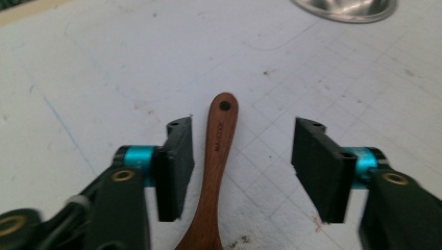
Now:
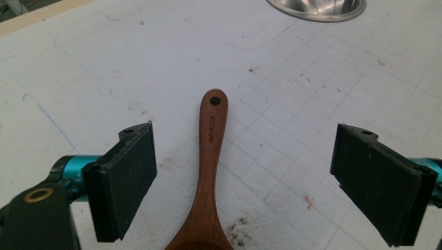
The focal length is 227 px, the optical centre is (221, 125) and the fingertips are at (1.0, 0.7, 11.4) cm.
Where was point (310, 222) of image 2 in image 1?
[317, 246]
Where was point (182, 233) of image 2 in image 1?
[181, 249]
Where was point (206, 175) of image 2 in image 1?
[210, 188]
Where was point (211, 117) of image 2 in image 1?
[219, 123]
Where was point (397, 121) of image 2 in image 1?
[422, 140]
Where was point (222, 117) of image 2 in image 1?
[231, 124]
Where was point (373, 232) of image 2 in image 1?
out of view
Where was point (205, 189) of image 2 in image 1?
[207, 203]
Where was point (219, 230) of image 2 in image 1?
[219, 248]
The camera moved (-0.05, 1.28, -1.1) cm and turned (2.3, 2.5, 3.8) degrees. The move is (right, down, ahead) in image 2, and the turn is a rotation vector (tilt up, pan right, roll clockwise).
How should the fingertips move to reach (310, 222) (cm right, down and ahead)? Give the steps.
Match in image 1: (317, 246)
Lens distortion: small
With the camera's turn undone = (317, 246) rotated by (-2.3, -2.5, -3.8) degrees = (316, 249)
Shift in y = 249 − 222 = 27 px
Pixels from centre = 249 − 125 = 124 px
Depth = (focal length × move down − pixels from centre × move ahead) / shift = (227 × 1.28 − 124 × (-1.1)) / 27 = (290.56 − (-136.4)) / 27 = 426.96 / 27 = 15.8 cm
Right of the camera = (x − centre x) × depth / focal length = (310 − 221) × 15.8 / 227 = 6.2 cm
Down from the camera = (y − centre y) × depth / focal length = (222 − 125) × 15.8 / 227 = 6.8 cm
From the fingertips = (right, down, depth) − fingertips = (6.2, 6.8, 15.8) − (1.0, 0.7, 11.4) = (5.2, 6.1, 4.4) cm
Between the fingers? no
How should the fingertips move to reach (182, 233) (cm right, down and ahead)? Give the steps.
Match in image 1: (181, 249)
Lens distortion: small
With the camera's turn undone = (181, 249) rotated by (-2.3, -2.5, -3.8) degrees = (179, 265)
Shift in y = 265 − 233 = 32 px
Pixels from centre = 265 − 125 = 140 px
Depth = (focal length × move down − pixels from centre × move ahead) / shift = (227 × 1.28 − 140 × (-1.1)) / 32 = (290.56 − (-154)) / 32 = 444.56 / 32 = 13.9 cm
Right of the camera = (x − centre x) × depth / focal length = (182 − 221) × 13.9 / 227 = -2.4 cm
Down from the camera = (y − centre y) × depth / focal length = (233 − 125) × 13.9 / 227 = 6.6 cm
From the fingertips = (right, down, depth) − fingertips = (-2.4, 6.6, 13.9) − (1.0, 0.7, 11.4) = (-3.4, 5.9, 2.5) cm
Between the fingers? no
